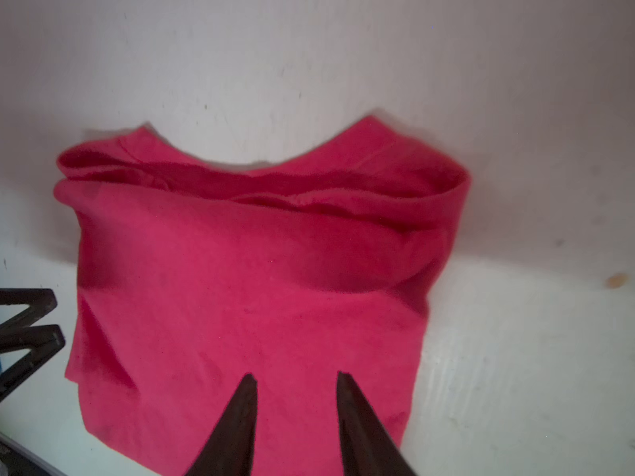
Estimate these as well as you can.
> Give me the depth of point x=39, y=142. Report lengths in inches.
Estimated at 8.1 inches.
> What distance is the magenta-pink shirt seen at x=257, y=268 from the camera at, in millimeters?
About 144 millimeters from the camera.
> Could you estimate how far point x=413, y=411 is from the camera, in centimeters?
16.5 centimeters or so.
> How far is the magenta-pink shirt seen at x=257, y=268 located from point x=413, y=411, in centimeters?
12.3 centimeters or so.
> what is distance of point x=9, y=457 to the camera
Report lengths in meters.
I'd estimate 0.312 meters.
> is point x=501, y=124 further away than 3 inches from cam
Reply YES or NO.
YES.
